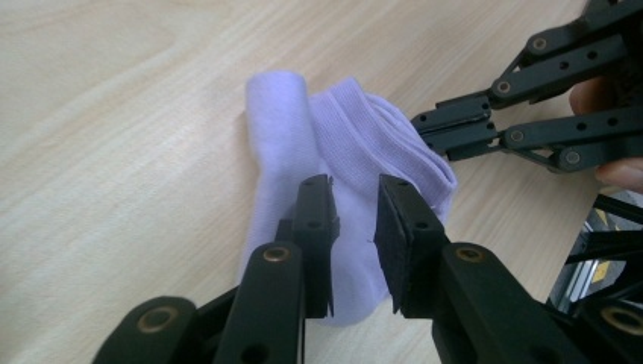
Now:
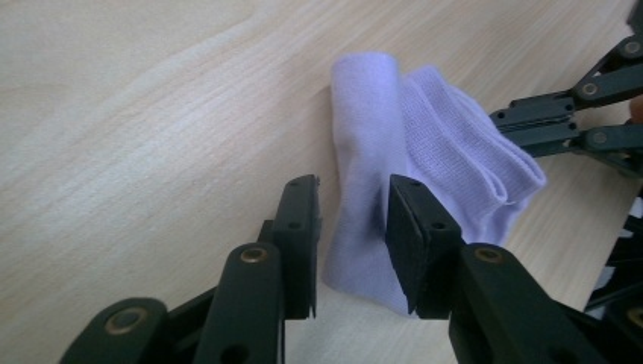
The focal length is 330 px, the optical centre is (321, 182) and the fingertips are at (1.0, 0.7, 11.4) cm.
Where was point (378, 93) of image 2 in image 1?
[281, 109]
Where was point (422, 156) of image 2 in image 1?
[341, 167]
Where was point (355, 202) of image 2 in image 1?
[260, 216]
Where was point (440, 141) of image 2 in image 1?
[356, 151]
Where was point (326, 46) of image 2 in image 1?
[251, 66]
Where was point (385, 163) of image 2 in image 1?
[290, 176]
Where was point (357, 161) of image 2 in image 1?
[262, 176]
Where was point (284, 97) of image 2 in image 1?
[207, 119]
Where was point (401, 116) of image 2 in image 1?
[309, 129]
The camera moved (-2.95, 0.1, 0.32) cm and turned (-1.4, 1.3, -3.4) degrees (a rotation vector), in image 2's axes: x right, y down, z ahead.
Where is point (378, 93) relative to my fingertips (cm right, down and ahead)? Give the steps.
Same point in image 1: (281, 109)
Lens distortion: small
With the camera's turn undone = (281, 109) rotated by (1.4, -1.3, 3.4) degrees = (278, 98)
Disparity in x = 278 - 378 = -100 px
Pixels from centre = 278 - 321 = -43 px
Depth = (focal length · move right - pixels from centre · move ahead) / disparity = (330 · (-2.95) - (-43) · 0.32) / (-100) = (-973.5 - (-13.76)) / (-100) = -959.74 / (-100) = 9.6 cm
Right of the camera = (x - centre x) · depth / focal length = (378 - 321) · 9.6 / 330 = 1.7 cm
Down from the camera = (y - centre y) · depth / focal length = (93 - 182) · 9.6 / 330 = -2.6 cm
Offset = (right, down, depth) - fingertips = (1.7, -2.6, 9.6) - (1.0, 0.7, 11.4) = (0.7, -3.3, -1.8) cm
Would closing now pinch that exact spot? no
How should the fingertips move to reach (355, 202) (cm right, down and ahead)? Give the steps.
Same point in image 1: (260, 216)
Lens distortion: small
With the camera's turn undone = (260, 216) rotated by (1.4, -1.3, 3.4) degrees = (251, 204)
Disparity in x = 251 - 355 = -104 px
Pixels from centre = 251 - 321 = -70 px
Depth = (focal length · move right - pixels from centre · move ahead) / disparity = (330 · (-2.95) - (-70) · 0.32) / (-104) = (-973.5 - (-22.4)) / (-104) = -951.1 / (-104) = 9.1 cm
Right of the camera = (x - centre x) · depth / focal length = (355 - 321) · 9.1 / 330 = 0.9 cm
Down from the camera = (y - centre y) · depth / focal length = (202 - 182) · 9.1 / 330 = 0.6 cm
Offset = (right, down, depth) - fingertips = (0.9, 0.6, 9.1) - (1.0, 0.7, 11.4) = (-0.1, -0.1, -2.3) cm
Would closing now pinch that exact spot? yes
